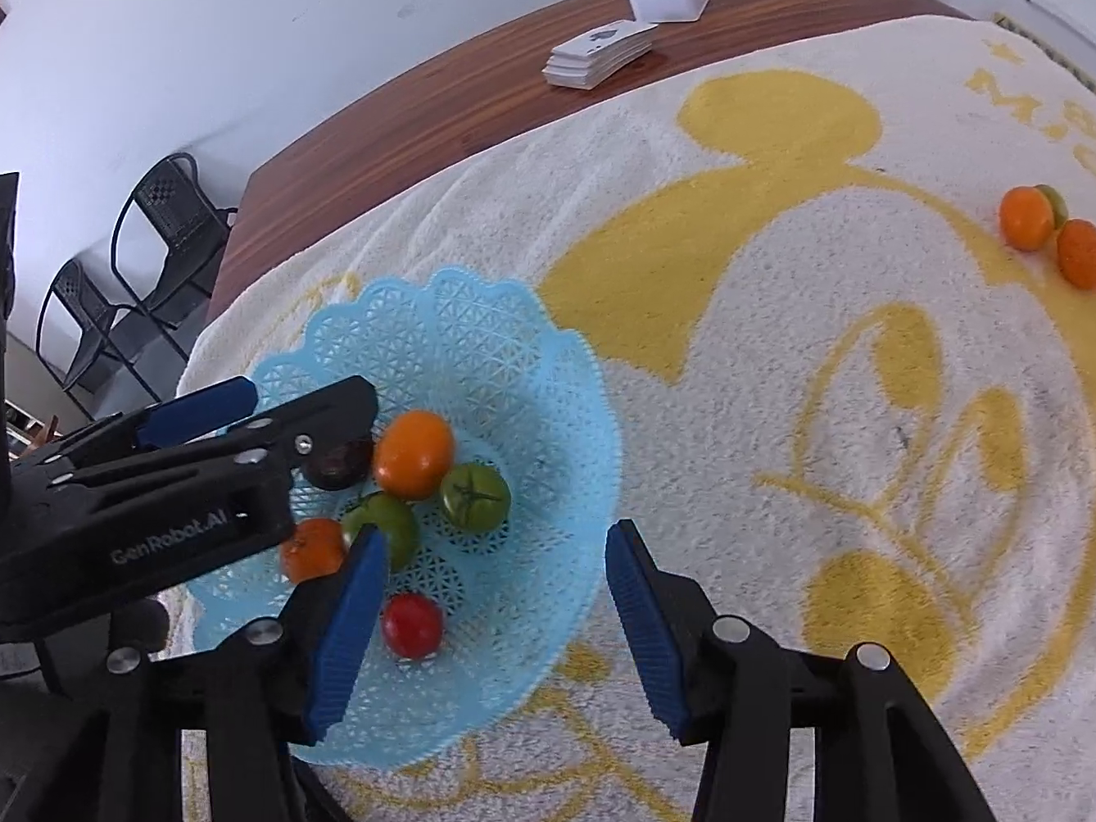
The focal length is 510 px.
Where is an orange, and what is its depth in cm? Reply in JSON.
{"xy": [418, 445], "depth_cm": 21.7}
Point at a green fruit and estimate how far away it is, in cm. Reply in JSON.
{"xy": [472, 493], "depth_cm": 20.0}
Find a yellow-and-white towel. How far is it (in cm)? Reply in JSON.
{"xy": [881, 430], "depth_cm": 16.2}
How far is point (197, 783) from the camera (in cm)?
20.0
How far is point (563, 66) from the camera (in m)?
0.39
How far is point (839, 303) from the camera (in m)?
0.20
